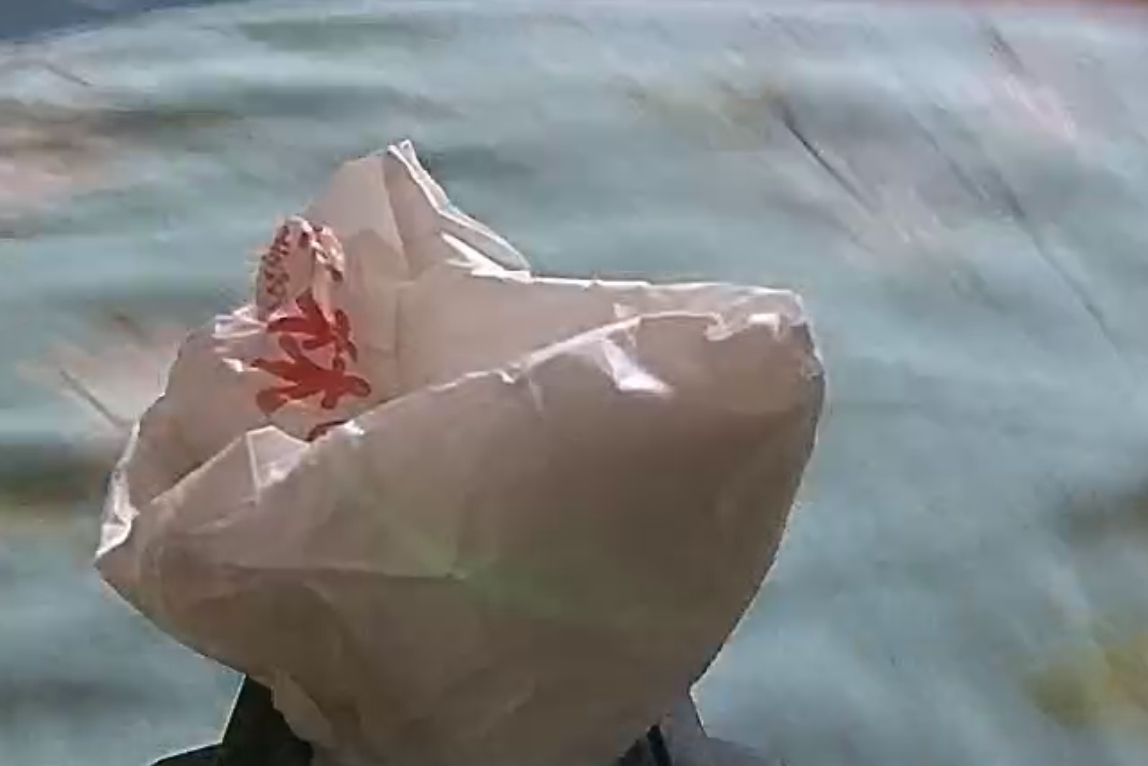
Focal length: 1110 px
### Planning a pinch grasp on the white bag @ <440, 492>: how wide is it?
Close to 5.2 cm.

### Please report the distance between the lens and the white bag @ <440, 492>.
Maybe 7.6 cm.

